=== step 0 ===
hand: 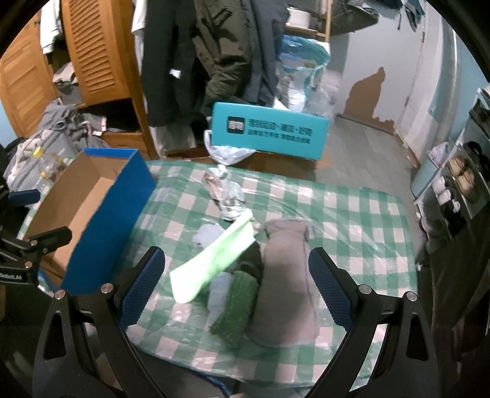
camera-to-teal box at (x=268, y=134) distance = 52 centimeters.
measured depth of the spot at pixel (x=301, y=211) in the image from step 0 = 37 centimeters.
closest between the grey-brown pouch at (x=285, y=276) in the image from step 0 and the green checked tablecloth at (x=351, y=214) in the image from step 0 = The grey-brown pouch.
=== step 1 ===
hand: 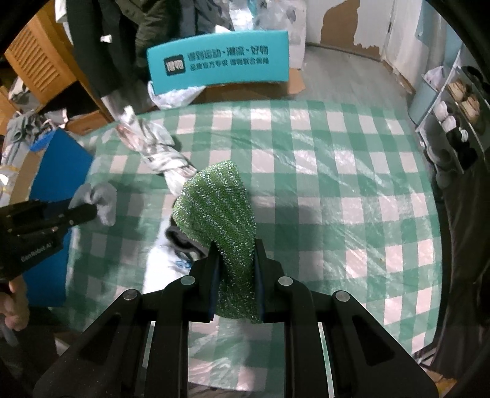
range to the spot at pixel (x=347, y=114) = 25 centimeters.
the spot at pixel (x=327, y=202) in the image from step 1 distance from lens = 22 centimeters.
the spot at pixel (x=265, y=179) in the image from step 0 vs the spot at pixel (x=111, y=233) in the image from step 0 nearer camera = The spot at pixel (x=111, y=233) in the image from step 0.
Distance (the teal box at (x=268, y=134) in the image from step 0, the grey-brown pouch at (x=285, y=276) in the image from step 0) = 40 centimeters.
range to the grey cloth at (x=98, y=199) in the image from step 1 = 16 centimeters.
